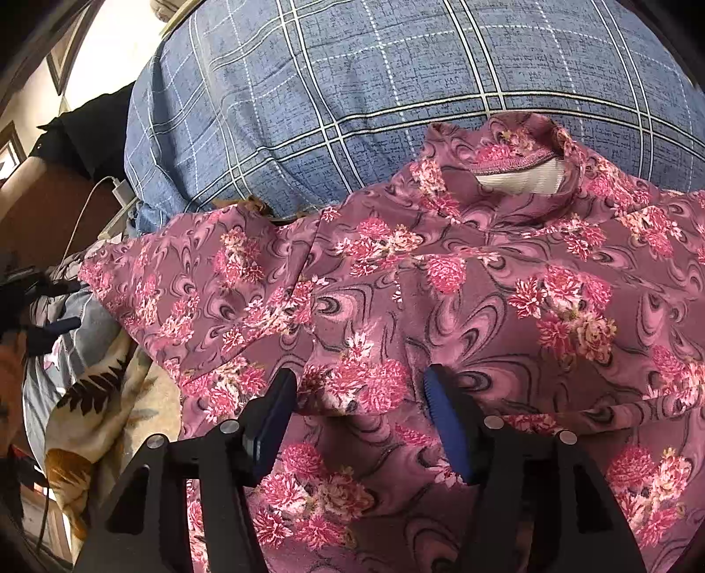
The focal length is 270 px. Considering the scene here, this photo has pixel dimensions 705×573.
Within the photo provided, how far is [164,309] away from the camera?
23.0 cm

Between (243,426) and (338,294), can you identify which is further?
(338,294)

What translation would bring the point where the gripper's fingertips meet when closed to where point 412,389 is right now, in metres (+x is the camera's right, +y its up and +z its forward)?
(0.023, -0.003, -0.019)

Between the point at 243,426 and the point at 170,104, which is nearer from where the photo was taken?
the point at 243,426

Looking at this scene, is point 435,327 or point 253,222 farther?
point 253,222

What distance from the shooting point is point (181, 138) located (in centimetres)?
28.4

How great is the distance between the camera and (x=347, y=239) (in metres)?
0.22

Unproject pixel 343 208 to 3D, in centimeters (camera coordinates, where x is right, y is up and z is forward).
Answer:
(-1.0, 7.8, 22.8)

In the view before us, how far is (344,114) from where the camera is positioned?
0.21 meters

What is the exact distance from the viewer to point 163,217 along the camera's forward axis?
34.1 cm

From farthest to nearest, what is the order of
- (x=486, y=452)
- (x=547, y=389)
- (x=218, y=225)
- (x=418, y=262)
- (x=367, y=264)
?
(x=218, y=225) → (x=367, y=264) → (x=418, y=262) → (x=547, y=389) → (x=486, y=452)

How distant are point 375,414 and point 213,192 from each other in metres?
0.33

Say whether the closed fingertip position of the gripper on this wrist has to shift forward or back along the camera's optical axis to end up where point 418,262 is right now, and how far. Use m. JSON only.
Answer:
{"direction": "forward", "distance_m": 0.026}

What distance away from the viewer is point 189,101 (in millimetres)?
249

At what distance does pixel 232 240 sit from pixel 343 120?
0.15m

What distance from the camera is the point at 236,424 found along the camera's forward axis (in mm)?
77

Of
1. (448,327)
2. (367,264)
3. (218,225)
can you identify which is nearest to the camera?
(448,327)

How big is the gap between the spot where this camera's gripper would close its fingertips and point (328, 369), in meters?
0.01

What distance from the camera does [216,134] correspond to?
0.861ft

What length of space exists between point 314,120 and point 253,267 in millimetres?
152

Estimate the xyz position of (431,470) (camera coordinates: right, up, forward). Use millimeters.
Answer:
(31, -70, 91)

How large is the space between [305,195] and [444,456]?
259 millimetres

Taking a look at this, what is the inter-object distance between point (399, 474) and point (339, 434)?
0.03 meters

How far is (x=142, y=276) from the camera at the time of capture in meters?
0.26

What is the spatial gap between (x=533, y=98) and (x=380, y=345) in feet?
0.74

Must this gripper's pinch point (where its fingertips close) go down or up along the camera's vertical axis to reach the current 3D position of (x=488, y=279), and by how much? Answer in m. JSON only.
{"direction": "up", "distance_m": 0.046}

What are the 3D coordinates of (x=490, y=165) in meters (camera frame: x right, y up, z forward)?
(0.098, 0.096, 0.162)
